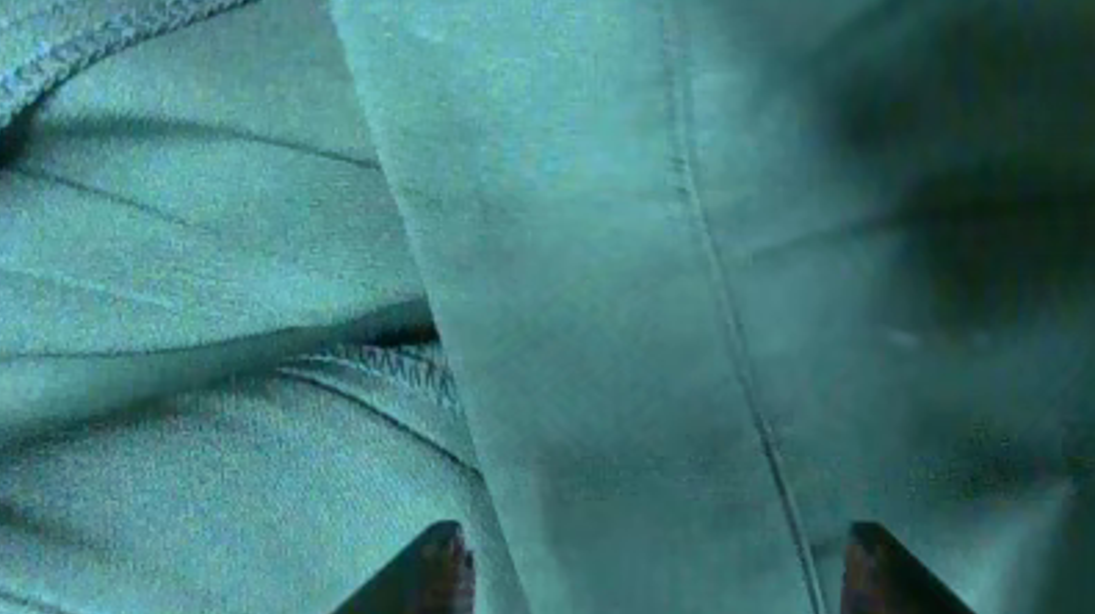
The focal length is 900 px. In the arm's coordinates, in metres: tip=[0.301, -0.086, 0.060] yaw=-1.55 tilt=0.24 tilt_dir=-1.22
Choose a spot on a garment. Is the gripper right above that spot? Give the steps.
Garment: pixel (659, 161)
Spot straight below the gripper: (595, 375)
Offset right in the image ≈ 0.011 m
Offset up in the image ≈ 0.032 m
Image right, in the arm's axes = (cos(yaw), sin(yaw)) = (cos(-1.55), sin(-1.55)) = (0.021, -1.000)
Image up, in the arm's axes = (-sin(yaw), cos(yaw)) = (1.000, 0.021)
Move = offset right * image right + offset up * image up = 0.011 * (0.021, -1.000) + 0.032 * (1.000, 0.021) = (0.032, -0.010) m
Goal = tip + move = (0.301, -0.086) + (0.032, -0.010) = (0.333, -0.096) m
Length of the move = sqrt(0.032^2 + (-0.010)^2) = 0.034 m
Lined up (within 0.02 m)? 0.034 >= 0.02, so no
